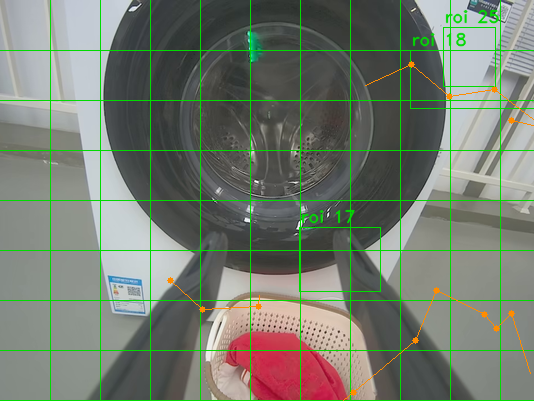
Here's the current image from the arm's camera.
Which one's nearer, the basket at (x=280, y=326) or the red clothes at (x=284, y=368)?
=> the red clothes
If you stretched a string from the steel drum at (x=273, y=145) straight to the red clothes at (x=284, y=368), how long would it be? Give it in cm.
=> approx. 38.0 cm
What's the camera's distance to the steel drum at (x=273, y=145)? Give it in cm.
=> approx. 46.7 cm
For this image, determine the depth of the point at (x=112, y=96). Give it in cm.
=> approx. 36.5 cm
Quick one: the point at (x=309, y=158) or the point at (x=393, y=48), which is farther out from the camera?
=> the point at (x=309, y=158)
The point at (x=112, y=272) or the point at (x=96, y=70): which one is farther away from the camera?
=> the point at (x=112, y=272)
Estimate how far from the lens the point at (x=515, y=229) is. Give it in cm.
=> approx. 131.5 cm
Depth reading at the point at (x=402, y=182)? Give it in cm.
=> approx. 41.9 cm
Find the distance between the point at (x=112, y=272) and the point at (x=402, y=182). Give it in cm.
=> approx. 56.7 cm
